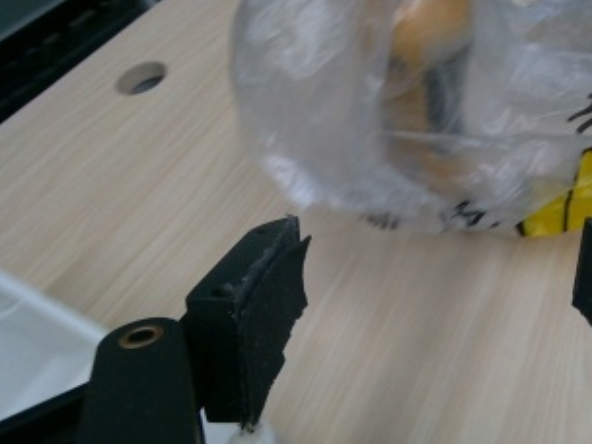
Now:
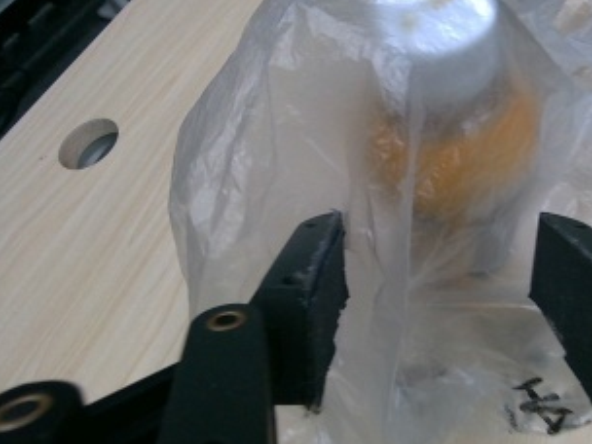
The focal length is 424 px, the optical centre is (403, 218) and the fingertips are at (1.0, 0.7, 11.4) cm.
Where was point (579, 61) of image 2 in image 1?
[520, 18]
